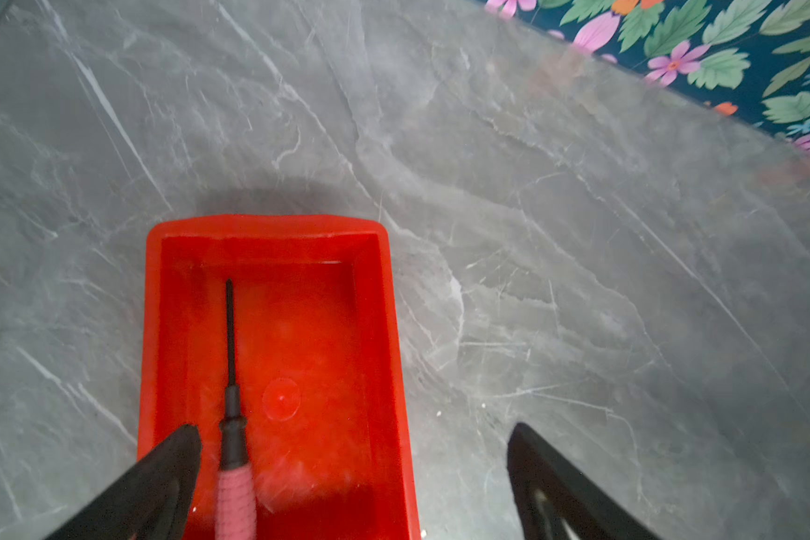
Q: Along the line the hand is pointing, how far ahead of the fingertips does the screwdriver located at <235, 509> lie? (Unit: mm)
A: 33
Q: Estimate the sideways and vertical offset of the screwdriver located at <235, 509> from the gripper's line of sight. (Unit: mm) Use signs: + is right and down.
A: (-69, 103)
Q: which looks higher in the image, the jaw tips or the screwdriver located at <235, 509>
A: the jaw tips
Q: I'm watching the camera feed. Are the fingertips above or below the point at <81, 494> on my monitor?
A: above
